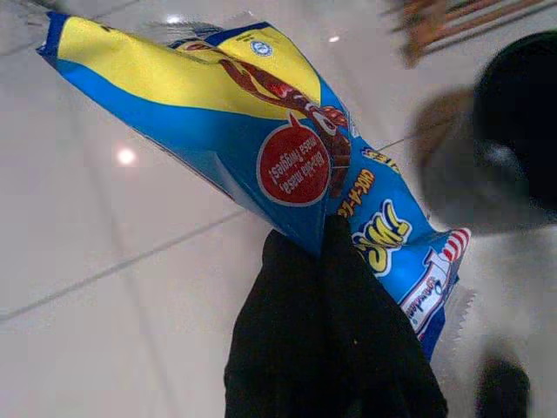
The camera's distance to the surface at 222,88 comes out to eight centimetres.
The z-distance from the camera to the surface at 342,148 is eleven centimetres.
Relative to the camera, the surface at 191,382 sits at a depth of sixty-three centimetres.
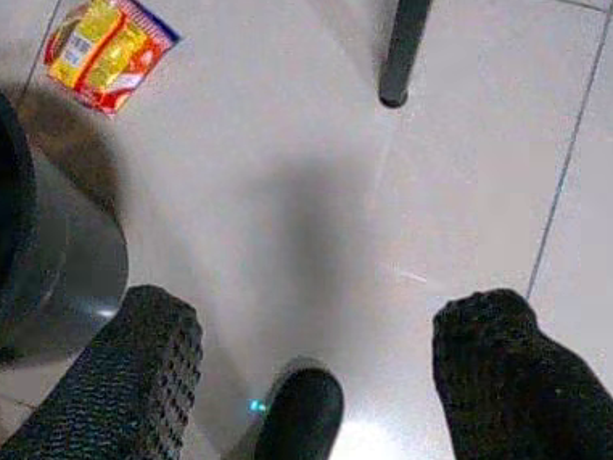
The camera's distance to the surface at 391,66 comes out to sixty centimetres.
The z-distance from the camera to the surface at 227,86 is sixty-eight centimetres.
Relative to the camera, the surface at 158,221 sits at a depth of sixty-seven centimetres.
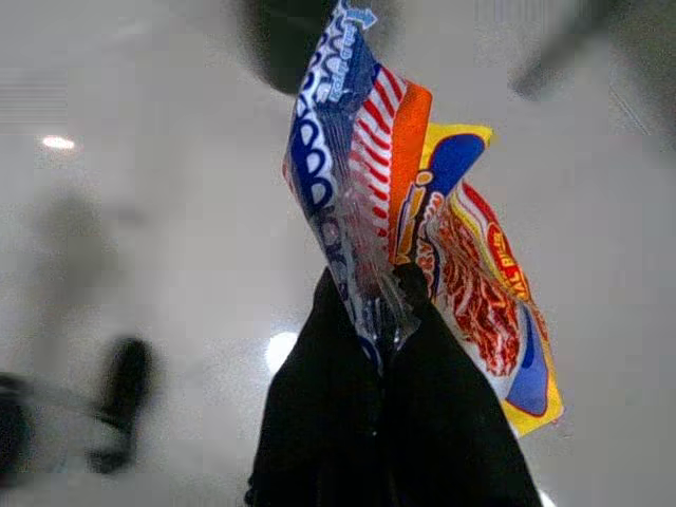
The camera's distance to the surface at 201,320 comes out to sixty-four centimetres.
The z-distance from the camera to the surface at 577,49 is eighty-one centimetres.
Relative to the camera, the surface at 477,358 sits at a depth of eleven centimetres.
